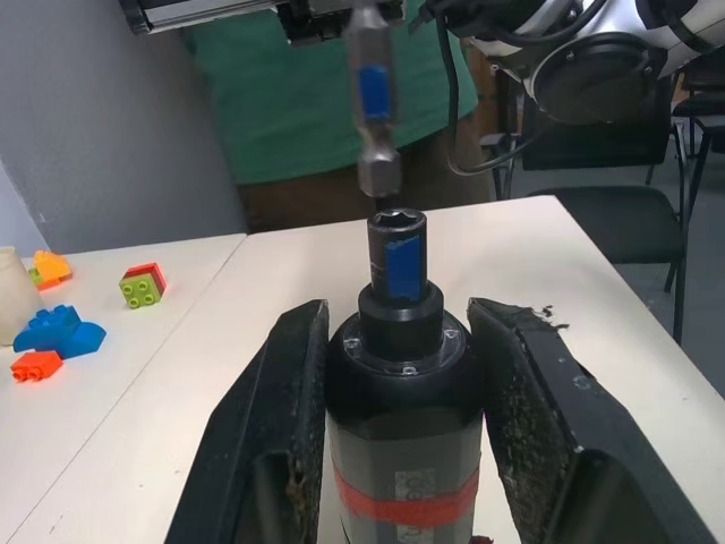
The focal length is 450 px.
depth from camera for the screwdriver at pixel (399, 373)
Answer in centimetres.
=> 7.7 centimetres
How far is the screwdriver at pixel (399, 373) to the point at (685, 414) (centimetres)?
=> 25.3 centimetres
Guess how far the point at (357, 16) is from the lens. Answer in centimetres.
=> 7.3 centimetres
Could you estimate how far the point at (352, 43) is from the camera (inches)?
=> 2.9 inches
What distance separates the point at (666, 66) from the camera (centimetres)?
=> 24.7 centimetres
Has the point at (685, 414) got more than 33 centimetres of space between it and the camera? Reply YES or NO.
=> NO
